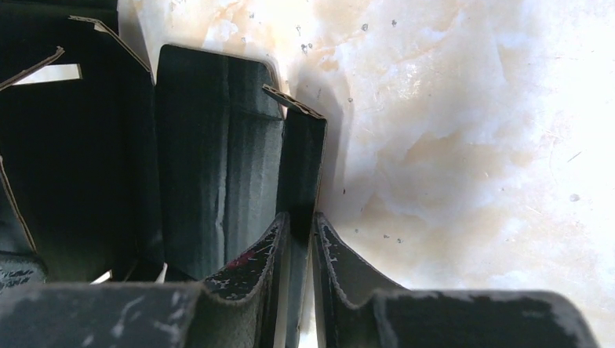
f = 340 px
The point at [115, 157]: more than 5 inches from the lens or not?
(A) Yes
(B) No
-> A
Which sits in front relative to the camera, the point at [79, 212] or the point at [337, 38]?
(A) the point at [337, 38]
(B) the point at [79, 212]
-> A
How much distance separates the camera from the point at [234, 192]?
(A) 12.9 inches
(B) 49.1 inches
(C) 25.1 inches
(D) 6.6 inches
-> D
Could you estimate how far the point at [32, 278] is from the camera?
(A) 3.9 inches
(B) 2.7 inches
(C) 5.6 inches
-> C
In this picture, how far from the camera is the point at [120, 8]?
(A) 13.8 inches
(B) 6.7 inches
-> B
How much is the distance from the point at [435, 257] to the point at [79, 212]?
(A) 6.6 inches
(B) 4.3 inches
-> A
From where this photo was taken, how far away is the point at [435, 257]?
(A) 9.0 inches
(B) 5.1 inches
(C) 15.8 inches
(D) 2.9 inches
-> B
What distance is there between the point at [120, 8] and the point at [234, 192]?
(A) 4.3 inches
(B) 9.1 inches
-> A
